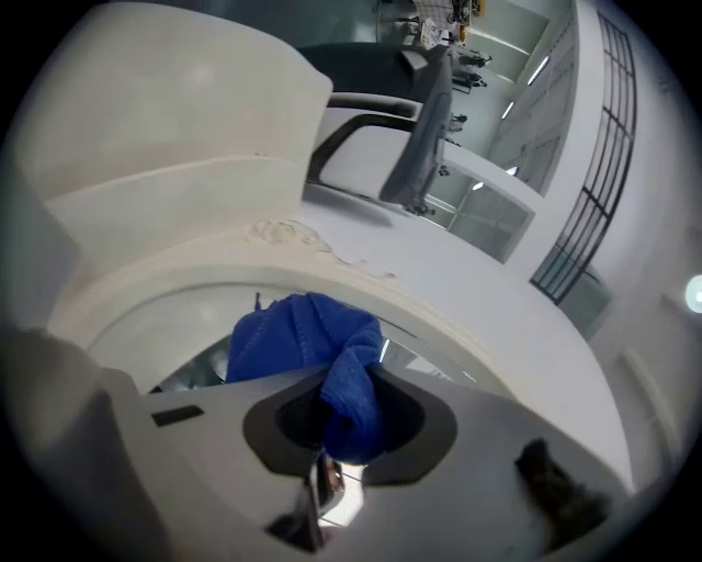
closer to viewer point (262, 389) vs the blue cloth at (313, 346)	point (262, 389)
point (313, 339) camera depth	10 centimetres
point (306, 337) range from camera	10 centimetres
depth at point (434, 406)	6 centimetres
